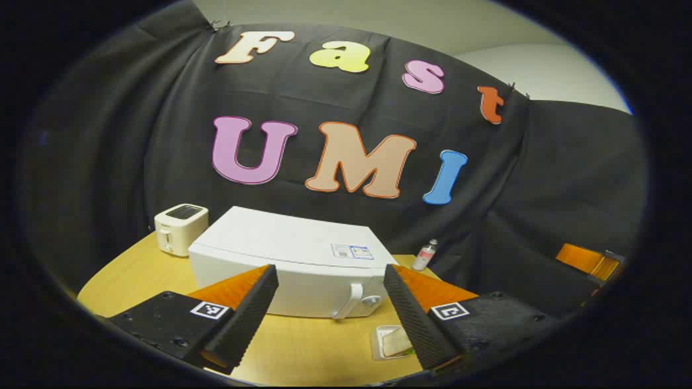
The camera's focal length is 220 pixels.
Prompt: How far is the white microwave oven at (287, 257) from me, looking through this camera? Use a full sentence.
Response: The depth at the white microwave oven at (287, 257) is 36.3 centimetres.

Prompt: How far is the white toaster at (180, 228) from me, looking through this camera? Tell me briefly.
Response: The depth at the white toaster at (180, 228) is 46.0 centimetres.

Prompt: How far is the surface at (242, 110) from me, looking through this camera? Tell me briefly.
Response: The depth at the surface at (242, 110) is 61.6 centimetres.

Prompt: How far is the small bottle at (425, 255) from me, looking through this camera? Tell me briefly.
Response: The depth at the small bottle at (425, 255) is 70.3 centimetres.

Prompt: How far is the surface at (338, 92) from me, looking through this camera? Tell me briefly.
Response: The depth at the surface at (338, 92) is 63.3 centimetres.

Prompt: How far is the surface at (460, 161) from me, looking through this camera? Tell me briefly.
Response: The depth at the surface at (460, 161) is 69.5 centimetres.

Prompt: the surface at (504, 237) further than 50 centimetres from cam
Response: yes

